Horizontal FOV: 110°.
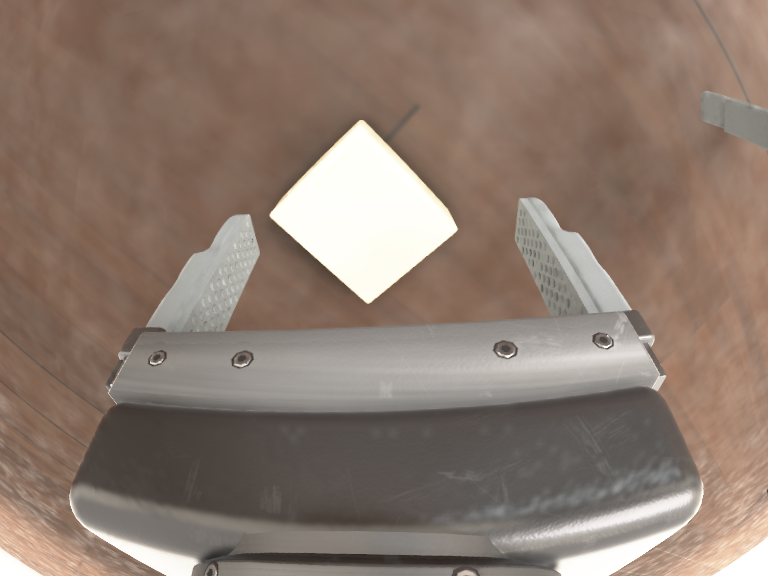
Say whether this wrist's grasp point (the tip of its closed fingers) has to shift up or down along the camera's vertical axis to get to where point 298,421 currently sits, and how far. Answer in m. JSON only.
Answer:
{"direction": "down", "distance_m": 0.048}

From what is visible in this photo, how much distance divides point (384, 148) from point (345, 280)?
0.089 meters

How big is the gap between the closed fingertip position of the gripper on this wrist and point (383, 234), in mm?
86

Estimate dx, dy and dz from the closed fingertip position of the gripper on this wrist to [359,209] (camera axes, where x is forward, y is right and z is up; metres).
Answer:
(0.077, -0.015, 0.022)

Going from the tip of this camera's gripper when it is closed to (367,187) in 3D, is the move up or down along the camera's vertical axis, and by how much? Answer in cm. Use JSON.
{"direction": "up", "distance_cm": 3.4}

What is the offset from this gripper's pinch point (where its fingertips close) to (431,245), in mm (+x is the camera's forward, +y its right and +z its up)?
(90, 30, 1)

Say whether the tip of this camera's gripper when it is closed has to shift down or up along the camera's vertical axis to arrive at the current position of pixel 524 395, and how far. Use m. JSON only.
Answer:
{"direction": "down", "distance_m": 0.044}

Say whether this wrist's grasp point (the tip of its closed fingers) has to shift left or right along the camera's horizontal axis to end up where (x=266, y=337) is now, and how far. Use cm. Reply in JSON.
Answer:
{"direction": "left", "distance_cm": 2.4}

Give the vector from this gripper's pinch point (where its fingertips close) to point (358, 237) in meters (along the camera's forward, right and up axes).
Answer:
(0.086, -0.016, 0.006)

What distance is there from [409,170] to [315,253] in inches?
3.20

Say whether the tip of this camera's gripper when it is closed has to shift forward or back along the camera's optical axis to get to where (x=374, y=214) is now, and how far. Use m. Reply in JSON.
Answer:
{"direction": "forward", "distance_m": 0.079}

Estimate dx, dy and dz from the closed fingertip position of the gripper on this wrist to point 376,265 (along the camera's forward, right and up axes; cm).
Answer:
(9.6, -0.5, -1.2)

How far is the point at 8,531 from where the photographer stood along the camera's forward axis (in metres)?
0.785

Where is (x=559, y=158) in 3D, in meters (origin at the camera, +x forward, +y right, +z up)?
(0.261, 0.128, 0.094)

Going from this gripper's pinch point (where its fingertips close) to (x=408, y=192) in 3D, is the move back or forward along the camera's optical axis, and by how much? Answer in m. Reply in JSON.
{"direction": "forward", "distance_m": 0.073}

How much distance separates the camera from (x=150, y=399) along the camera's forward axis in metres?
0.067

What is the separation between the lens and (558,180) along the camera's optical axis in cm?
26.9

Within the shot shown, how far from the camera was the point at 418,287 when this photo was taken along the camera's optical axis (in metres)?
0.312

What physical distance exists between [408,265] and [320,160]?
0.087 m

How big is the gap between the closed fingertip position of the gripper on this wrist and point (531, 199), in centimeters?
6.1
